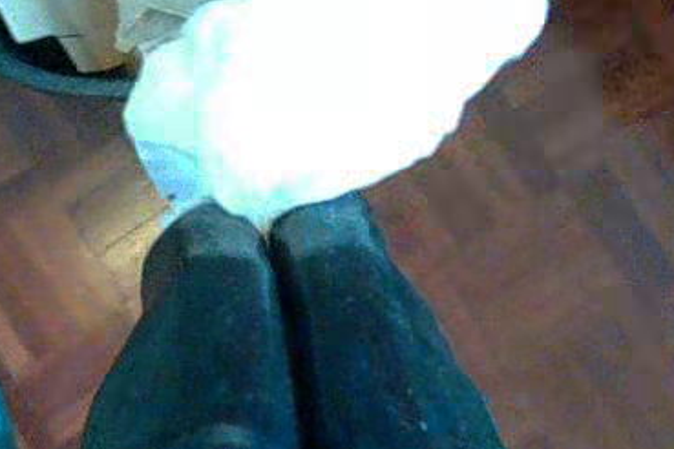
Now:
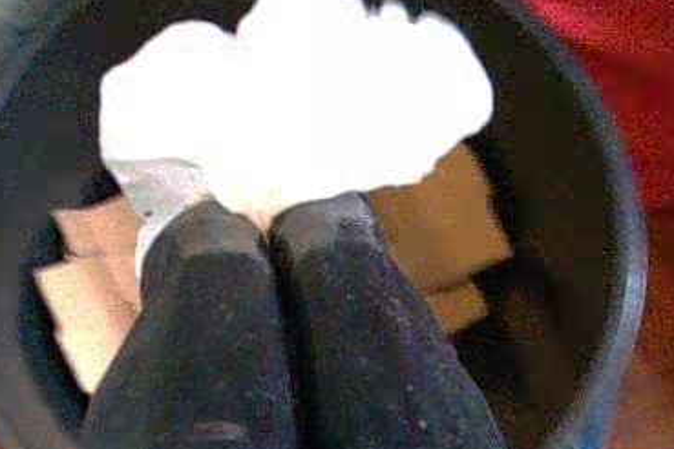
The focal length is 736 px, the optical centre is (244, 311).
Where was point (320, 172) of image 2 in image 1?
moved
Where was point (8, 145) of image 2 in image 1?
out of view
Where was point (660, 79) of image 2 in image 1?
out of view
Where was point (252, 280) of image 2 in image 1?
on the gripper
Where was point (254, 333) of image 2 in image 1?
on the gripper
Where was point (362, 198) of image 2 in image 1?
on the gripper
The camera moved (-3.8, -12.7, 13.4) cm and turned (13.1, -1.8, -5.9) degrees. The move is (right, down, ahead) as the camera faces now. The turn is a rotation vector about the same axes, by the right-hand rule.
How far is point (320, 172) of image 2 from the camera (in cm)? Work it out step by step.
In image 1: it moved, so can't triangulate
Estimated depth ≈ 8.9 cm
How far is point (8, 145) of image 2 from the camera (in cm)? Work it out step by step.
In image 1: out of view, so can't triangulate
Estimated depth ≈ 35.8 cm
